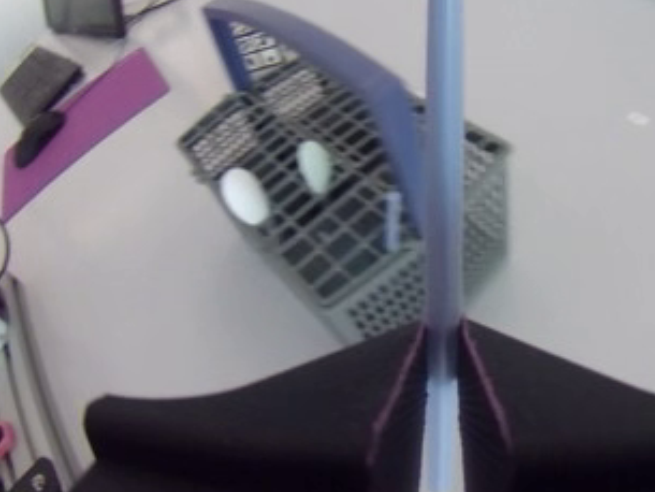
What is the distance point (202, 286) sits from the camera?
1.458 feet

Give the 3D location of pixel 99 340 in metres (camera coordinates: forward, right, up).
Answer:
(0.448, -0.232, -0.096)

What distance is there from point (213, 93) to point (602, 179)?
50.7cm

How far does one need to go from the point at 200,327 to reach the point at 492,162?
0.284m

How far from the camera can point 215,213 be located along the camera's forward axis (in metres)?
0.496

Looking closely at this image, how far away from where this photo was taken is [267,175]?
1.083 ft

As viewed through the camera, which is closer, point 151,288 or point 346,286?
point 346,286

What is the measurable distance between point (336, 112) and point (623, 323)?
0.256 metres

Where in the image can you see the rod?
[443, 56]

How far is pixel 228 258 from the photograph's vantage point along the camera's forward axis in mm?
455

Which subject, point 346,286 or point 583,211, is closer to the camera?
point 346,286

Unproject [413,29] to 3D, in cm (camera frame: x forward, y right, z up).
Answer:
(59.9, 10.5, 28.9)

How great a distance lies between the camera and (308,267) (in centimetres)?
26.7

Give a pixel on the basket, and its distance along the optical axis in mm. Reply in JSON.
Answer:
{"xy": [344, 196], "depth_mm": 286}

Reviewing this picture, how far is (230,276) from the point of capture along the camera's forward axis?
442 mm

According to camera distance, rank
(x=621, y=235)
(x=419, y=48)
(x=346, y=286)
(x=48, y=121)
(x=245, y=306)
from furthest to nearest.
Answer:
(x=48, y=121) → (x=419, y=48) → (x=245, y=306) → (x=621, y=235) → (x=346, y=286)

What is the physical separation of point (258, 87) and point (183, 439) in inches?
14.61

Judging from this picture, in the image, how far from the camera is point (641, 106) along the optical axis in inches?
15.95

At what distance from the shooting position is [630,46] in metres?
0.464
